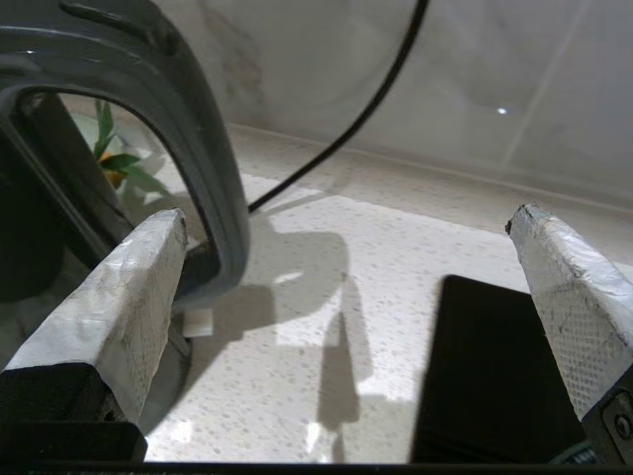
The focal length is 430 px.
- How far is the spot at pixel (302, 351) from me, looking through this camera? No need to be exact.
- 0.32 m
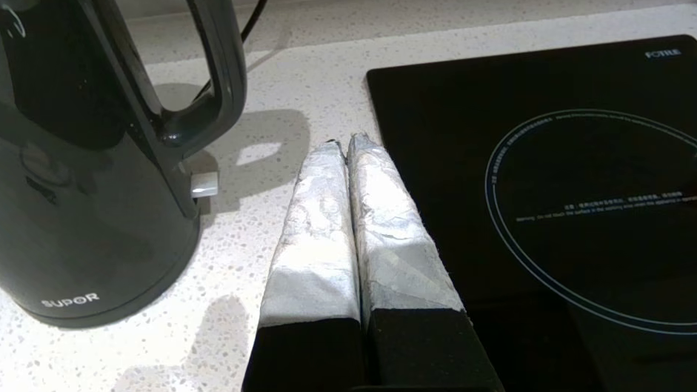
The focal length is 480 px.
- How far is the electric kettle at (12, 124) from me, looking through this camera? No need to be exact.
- 0.19 m
